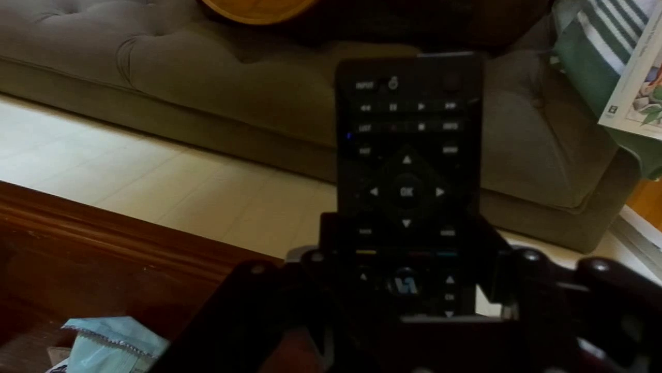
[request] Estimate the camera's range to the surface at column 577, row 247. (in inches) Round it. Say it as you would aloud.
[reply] twenty-five inches
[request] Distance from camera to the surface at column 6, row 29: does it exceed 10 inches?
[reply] yes
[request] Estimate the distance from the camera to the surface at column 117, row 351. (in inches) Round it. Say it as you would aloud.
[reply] eleven inches
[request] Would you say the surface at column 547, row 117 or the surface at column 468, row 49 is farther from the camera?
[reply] the surface at column 468, row 49
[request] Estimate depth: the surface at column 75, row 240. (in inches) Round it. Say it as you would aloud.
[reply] twelve inches
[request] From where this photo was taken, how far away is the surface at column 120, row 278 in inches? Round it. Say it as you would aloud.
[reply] thirteen inches
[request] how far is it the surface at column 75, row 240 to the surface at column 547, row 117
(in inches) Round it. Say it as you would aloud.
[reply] twenty-five inches
